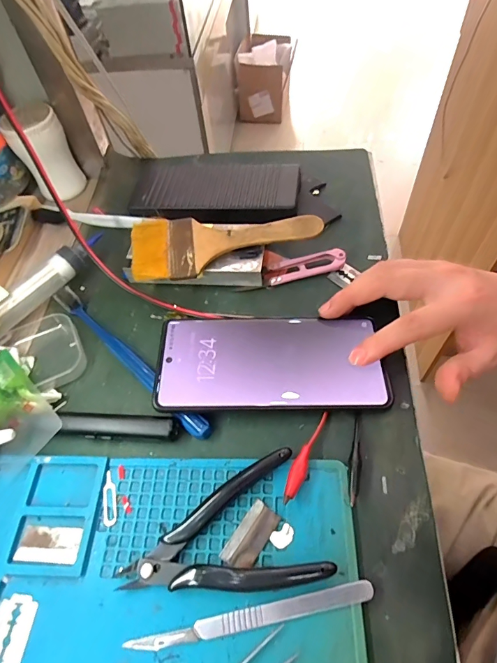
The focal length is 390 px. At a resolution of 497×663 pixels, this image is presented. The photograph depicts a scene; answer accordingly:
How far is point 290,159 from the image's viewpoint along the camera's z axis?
17.03 inches

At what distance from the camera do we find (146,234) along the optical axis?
34.0 cm

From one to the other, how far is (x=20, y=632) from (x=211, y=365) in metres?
0.187

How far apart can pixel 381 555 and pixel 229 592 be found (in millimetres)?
90

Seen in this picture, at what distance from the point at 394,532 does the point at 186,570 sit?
12.4 cm

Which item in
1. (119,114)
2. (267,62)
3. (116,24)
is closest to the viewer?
(119,114)

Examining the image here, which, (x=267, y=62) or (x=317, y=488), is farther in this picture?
(x=267, y=62)

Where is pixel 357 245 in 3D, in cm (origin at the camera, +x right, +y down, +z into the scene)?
(10.0, -7.9, 35.7)

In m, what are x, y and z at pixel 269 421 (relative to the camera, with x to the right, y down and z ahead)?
(0.015, 0.064, 0.278)

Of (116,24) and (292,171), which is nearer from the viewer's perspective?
(292,171)

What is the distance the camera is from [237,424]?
27.9 centimetres

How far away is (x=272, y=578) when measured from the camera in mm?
213

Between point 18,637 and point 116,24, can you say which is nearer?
point 18,637

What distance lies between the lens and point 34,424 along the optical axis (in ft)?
0.902

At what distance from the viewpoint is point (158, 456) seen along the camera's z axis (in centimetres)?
26.8

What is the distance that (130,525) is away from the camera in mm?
246

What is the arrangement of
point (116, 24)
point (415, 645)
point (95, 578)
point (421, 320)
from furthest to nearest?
point (116, 24) > point (421, 320) > point (95, 578) > point (415, 645)

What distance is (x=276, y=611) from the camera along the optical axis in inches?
8.35

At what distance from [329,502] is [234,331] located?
13.6cm

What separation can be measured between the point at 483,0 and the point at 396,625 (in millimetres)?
1142

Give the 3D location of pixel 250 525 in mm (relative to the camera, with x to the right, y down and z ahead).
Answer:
(1, 118, 238)

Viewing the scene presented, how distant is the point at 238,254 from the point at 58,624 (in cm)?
27.8

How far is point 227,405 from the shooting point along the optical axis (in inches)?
10.53
